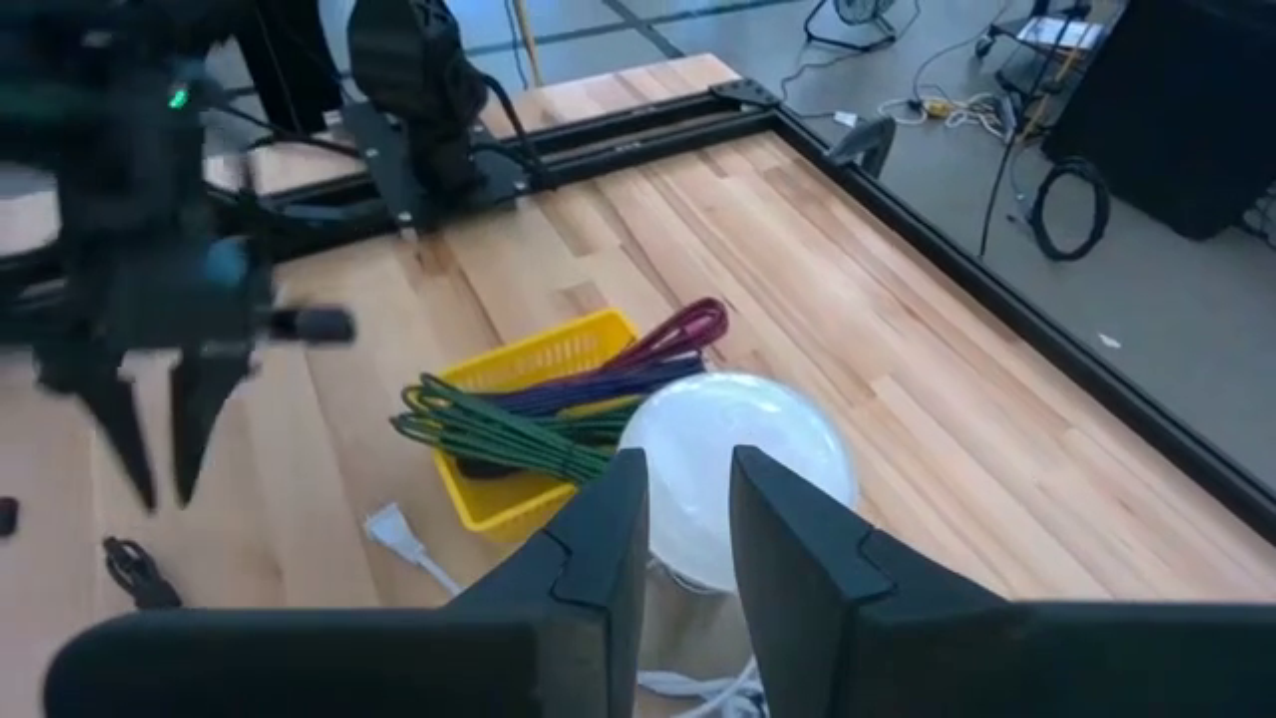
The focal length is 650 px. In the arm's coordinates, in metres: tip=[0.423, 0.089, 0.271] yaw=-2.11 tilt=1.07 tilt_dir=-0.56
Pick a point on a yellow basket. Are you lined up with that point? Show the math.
Yellow basket: pixel (493, 371)
Going straight down, the gripper lands: below the picture
Error right in the picture ~ -0.095 m
Error up in the picture ~ 0.216 m
Picture right, in the arm's axes = (cos(yaw), sin(yaw)) = (cos(-2.11), sin(-2.11)) = (-0.513, -0.858)
Picture up, in the arm's axes = (-sin(yaw), cos(yaw)) = (0.858, -0.513)
Move = error right * picture right + error up * picture up = -0.095 * (-0.513, -0.858) + 0.216 * (0.858, -0.513) = (0.234, -0.029) m
Target = tip + move = (0.423, 0.089) + (0.234, -0.029) = (0.657, 0.060) m
Distance to move = sqrt(0.234**2 + (-0.029)**2) = 0.236 m
Lined up (within 0.02 m)? 0.236 >= 0.02, so no
